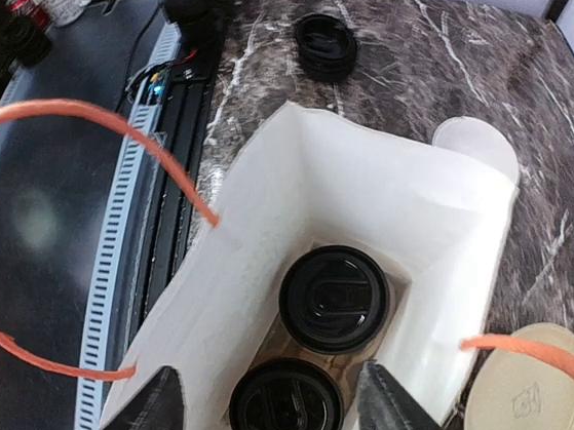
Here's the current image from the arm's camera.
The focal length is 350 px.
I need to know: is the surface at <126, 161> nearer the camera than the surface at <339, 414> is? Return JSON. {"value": false}
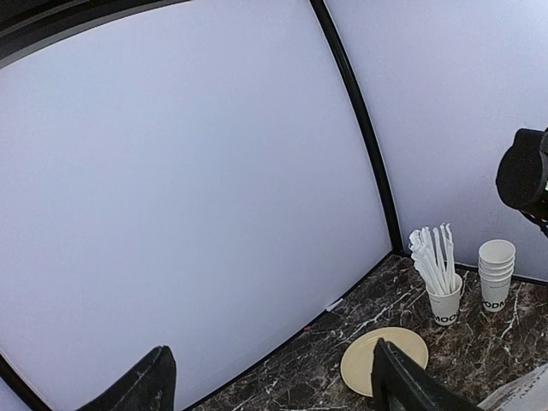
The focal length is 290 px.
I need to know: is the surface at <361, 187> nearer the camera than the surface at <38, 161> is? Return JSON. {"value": false}
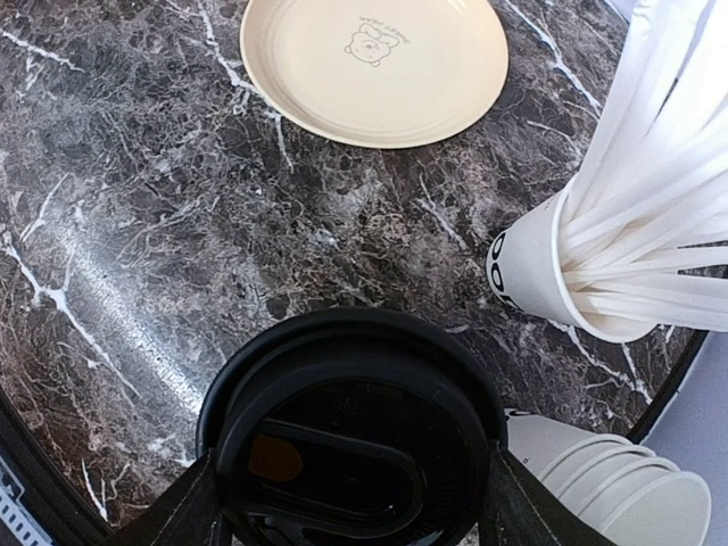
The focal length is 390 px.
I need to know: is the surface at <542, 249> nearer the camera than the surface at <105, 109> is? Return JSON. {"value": true}
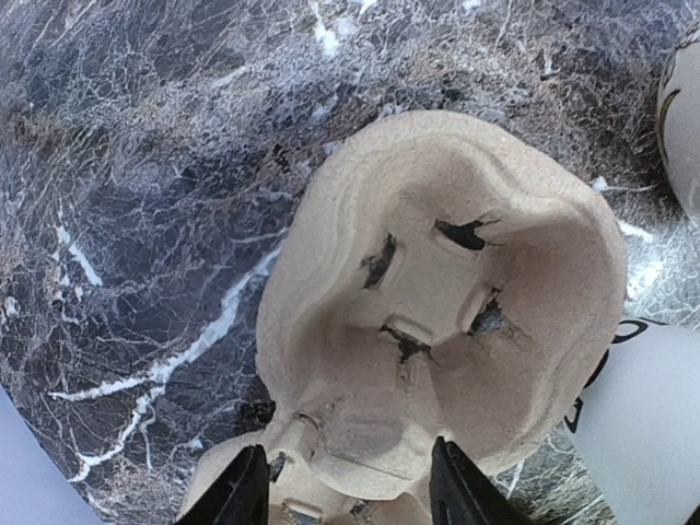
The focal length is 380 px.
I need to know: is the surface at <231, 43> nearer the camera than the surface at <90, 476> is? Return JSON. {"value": true}
